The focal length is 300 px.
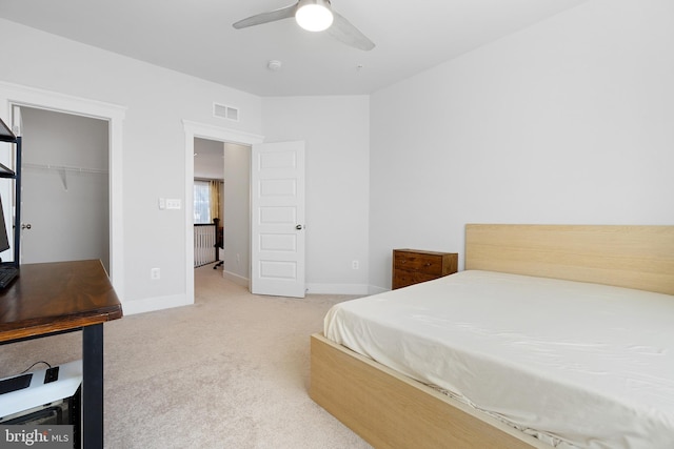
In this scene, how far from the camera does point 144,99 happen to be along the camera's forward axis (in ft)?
10.5

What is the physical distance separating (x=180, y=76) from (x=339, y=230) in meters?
2.60

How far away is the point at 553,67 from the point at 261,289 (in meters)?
3.78

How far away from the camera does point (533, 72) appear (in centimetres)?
253

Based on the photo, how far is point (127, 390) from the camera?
1.73 meters

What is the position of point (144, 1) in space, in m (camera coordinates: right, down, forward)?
(-1.44, -1.68, 2.28)

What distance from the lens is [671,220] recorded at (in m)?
1.94

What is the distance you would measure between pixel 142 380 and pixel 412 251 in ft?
7.90

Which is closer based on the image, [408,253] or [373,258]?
[408,253]

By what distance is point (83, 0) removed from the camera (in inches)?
89.3

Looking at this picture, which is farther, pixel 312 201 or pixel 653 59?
pixel 312 201

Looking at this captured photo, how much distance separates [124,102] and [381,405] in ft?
11.7

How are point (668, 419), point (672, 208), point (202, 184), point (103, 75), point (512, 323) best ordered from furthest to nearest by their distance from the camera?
1. point (202, 184)
2. point (103, 75)
3. point (672, 208)
4. point (512, 323)
5. point (668, 419)

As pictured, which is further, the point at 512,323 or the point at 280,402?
the point at 280,402

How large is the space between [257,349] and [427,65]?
3216 mm

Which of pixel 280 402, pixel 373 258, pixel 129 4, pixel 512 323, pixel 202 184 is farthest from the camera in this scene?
pixel 202 184

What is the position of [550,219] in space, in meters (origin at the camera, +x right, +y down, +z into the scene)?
(1.71, -0.04, 2.44)

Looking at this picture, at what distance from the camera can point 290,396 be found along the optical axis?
1671 mm

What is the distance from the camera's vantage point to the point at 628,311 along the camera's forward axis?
1481mm

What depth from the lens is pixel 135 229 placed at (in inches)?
124

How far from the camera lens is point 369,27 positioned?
259cm

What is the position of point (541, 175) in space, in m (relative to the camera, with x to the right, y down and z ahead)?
(1.68, -0.41, 2.48)

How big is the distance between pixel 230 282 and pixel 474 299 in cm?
391
